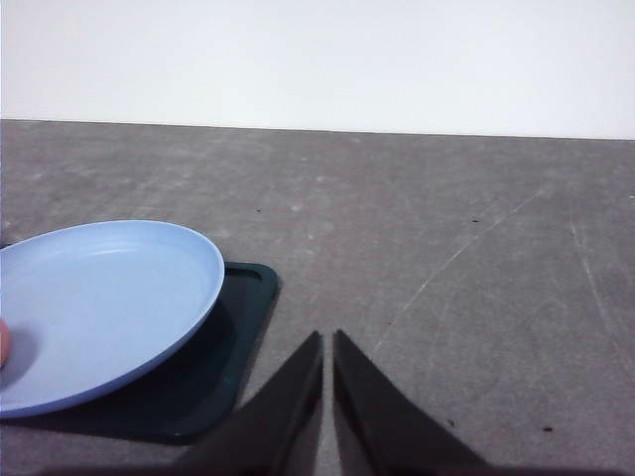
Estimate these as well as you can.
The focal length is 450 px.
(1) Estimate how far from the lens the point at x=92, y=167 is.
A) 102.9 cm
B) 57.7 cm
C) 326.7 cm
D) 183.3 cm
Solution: B
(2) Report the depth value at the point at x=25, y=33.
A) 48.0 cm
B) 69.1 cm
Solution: B
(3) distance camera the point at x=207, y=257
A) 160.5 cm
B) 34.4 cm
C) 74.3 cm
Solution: B
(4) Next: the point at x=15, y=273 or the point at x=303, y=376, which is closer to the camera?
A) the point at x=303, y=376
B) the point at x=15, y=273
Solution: A
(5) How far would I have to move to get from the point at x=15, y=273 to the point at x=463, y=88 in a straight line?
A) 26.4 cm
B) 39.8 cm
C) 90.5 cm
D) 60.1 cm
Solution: D
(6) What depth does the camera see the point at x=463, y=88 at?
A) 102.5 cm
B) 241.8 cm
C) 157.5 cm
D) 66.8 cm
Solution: D
